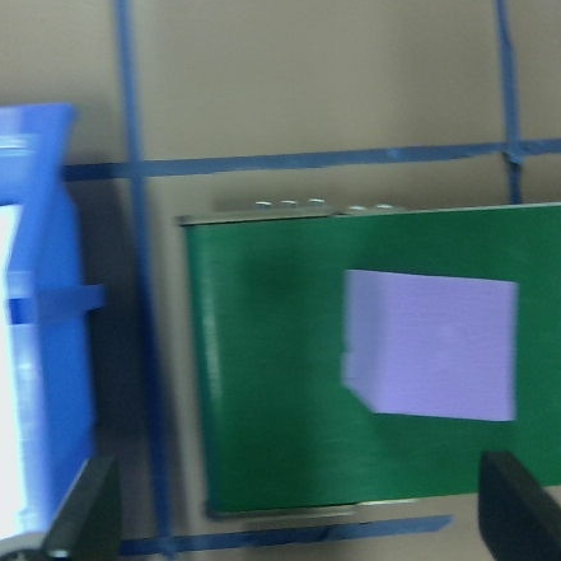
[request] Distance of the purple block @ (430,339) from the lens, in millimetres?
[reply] 300 mm
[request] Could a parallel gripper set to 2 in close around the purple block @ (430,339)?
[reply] nope
